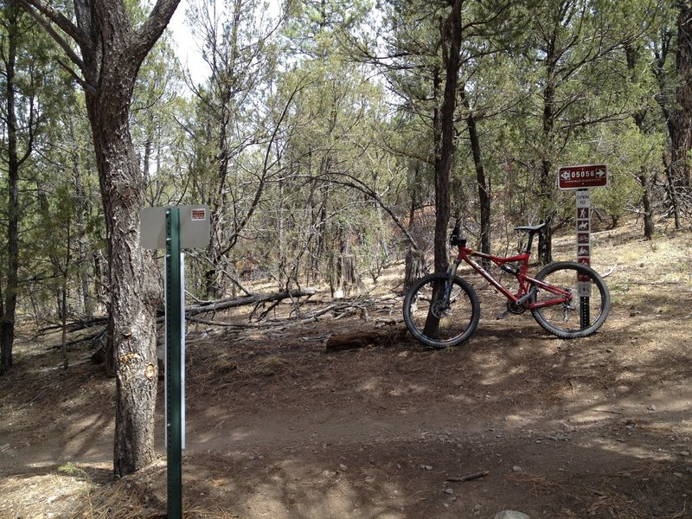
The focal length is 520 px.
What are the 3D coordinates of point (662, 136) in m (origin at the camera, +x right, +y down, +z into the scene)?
(7.74, -3.02, 12.84)

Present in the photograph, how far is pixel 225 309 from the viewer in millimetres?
8961

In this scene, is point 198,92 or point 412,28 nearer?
point 412,28

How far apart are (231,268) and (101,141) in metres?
6.20

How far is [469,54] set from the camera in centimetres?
870

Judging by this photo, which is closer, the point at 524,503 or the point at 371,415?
the point at 524,503

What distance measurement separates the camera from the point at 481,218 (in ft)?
39.0

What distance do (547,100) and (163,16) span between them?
8367 mm

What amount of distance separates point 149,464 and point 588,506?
10.4 feet

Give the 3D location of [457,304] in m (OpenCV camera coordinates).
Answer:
(1.94, 0.79, 9.17)

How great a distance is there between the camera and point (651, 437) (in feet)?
13.6

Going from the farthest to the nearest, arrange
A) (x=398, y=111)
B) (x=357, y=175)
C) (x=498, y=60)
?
1. (x=357, y=175)
2. (x=398, y=111)
3. (x=498, y=60)

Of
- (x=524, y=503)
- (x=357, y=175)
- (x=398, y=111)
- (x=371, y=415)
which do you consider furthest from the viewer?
(x=357, y=175)

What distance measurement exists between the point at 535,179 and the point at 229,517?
28.9ft

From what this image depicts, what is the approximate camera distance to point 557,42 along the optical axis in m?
10.2

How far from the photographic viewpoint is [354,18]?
26.5ft

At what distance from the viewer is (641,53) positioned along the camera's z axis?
11156 millimetres

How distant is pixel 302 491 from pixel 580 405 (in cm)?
281

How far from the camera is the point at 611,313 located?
7.07 m

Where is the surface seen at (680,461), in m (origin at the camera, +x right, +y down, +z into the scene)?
(2.31, 1.40, 3.63)

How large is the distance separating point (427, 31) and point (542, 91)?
3.21 metres

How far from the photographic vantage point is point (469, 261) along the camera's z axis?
634 centimetres

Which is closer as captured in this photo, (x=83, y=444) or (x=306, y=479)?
(x=306, y=479)
